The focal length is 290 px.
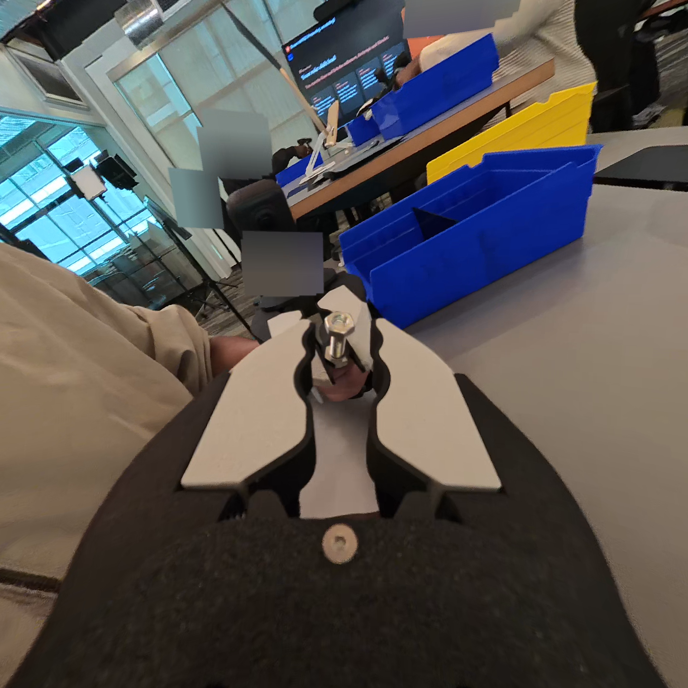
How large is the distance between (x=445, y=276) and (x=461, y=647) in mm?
357

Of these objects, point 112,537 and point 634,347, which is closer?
point 112,537

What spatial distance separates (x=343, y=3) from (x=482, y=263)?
3924 mm

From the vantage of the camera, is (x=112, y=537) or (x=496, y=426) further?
(x=496, y=426)

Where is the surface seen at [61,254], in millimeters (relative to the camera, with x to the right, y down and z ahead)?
(-3700, -1172, 3785)

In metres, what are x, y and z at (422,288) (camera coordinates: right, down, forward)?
(0.098, -0.068, 0.358)

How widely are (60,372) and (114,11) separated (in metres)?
5.122

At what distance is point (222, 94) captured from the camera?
3930mm

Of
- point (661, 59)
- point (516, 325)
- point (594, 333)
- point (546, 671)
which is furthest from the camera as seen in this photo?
point (661, 59)

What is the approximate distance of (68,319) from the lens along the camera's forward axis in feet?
0.975

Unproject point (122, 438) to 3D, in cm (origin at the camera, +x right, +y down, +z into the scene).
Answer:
(-21.1, 9.0, 27.5)

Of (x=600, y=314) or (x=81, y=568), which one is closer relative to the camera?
(x=81, y=568)

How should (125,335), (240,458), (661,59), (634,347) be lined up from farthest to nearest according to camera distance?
(661,59) > (125,335) > (634,347) > (240,458)

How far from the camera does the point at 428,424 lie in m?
0.076

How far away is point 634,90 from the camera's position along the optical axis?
2045 millimetres

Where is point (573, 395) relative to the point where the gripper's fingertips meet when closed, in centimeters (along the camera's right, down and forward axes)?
(18.3, 5.0, 8.6)

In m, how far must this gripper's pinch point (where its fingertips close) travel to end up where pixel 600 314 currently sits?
0.279

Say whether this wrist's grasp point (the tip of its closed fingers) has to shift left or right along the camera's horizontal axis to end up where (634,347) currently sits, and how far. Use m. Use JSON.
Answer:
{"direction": "right", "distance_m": 0.239}

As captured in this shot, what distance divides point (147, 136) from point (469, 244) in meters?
5.307

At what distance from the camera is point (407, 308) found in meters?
0.369

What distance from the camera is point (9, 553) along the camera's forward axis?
18.6 cm

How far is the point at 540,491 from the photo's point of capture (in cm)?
6.1

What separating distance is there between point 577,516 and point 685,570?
16.8 cm

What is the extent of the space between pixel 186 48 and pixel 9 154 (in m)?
2.439

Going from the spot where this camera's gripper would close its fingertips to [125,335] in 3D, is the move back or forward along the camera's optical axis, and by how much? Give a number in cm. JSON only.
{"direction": "forward", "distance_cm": 21.5}

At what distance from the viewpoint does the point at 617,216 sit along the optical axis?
1.223 feet

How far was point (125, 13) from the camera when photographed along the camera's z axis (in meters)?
2.929
